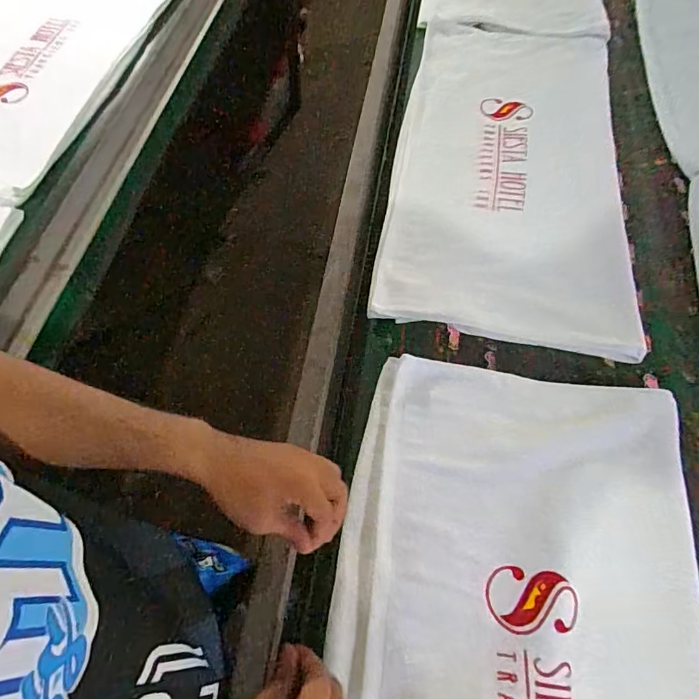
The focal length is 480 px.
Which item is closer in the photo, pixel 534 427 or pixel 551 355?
pixel 534 427

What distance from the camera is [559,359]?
0.629m

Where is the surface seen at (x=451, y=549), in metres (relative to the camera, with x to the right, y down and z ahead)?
(0.105, 0.206, 0.496)

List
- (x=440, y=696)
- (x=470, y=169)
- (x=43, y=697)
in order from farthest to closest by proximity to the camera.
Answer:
1. (x=470, y=169)
2. (x=440, y=696)
3. (x=43, y=697)

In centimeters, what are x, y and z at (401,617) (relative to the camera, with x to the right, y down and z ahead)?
(5.0, 25.8, 46.4)

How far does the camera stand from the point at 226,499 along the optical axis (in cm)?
41.6

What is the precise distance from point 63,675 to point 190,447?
0.186m

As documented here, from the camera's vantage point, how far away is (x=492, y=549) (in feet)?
1.630

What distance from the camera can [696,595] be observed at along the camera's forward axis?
1.546ft

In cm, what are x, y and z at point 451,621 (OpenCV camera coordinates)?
(9.8, 26.2, 46.4)

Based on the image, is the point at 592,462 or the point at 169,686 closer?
the point at 169,686

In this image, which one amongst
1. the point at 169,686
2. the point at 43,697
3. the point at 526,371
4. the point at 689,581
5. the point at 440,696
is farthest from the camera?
the point at 526,371

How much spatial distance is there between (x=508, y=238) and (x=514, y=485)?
0.377 meters

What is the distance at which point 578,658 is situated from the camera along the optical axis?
45.3 cm

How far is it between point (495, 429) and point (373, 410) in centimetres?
14.4

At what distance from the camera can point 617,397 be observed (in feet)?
1.945

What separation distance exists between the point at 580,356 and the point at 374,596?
1.297ft

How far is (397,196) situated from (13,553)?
66.3cm

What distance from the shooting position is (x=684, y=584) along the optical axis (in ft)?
1.558

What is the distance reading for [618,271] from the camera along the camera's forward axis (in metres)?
0.681

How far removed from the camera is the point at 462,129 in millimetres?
852

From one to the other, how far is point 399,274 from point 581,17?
84.3 cm

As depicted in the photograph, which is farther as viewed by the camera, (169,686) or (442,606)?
(442,606)
